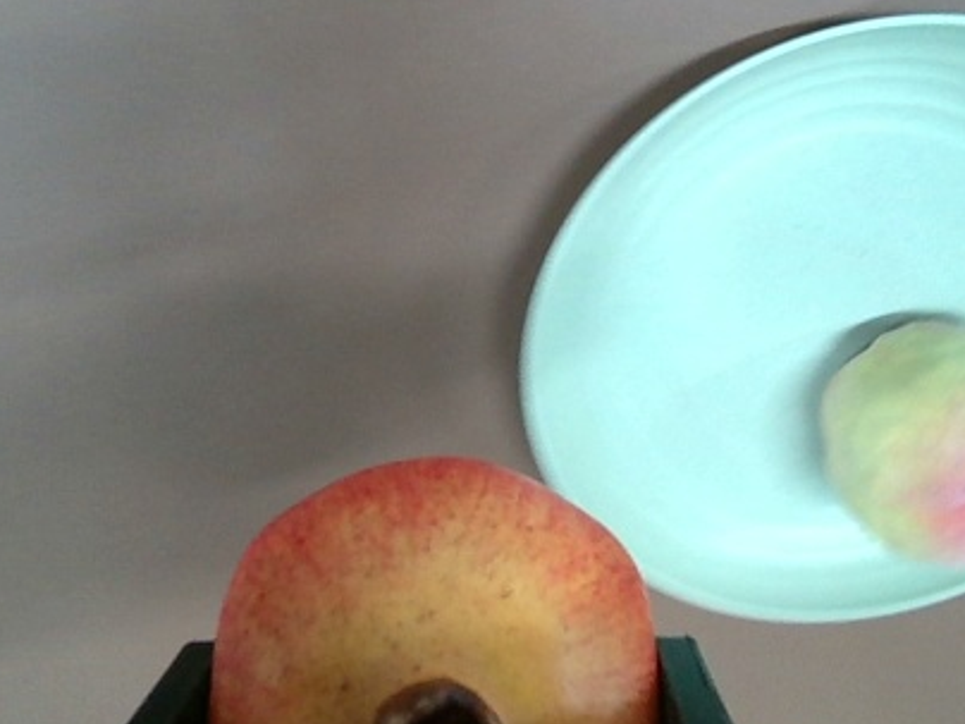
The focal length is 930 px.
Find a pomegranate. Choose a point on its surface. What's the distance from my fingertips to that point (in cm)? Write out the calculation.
Where the fingertips would meet: at (441, 672), depth ≈ 16.4 cm
Pomegranate: at (435, 684), depth ≈ 11.7 cm
Forward = object depth - fingertip depth = 11.7 - 16.4 = -4.7 cm
Right of the fingertips ≈ 0.2 cm
Down from the fingertips ≈ -1.5 cm
Distance = √(forward² + right² + down²) = √((-4.7)² + 0.2² + (-1.5)²) = 4.9 cm
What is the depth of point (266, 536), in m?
0.137
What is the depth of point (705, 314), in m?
0.320
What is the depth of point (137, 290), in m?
0.323
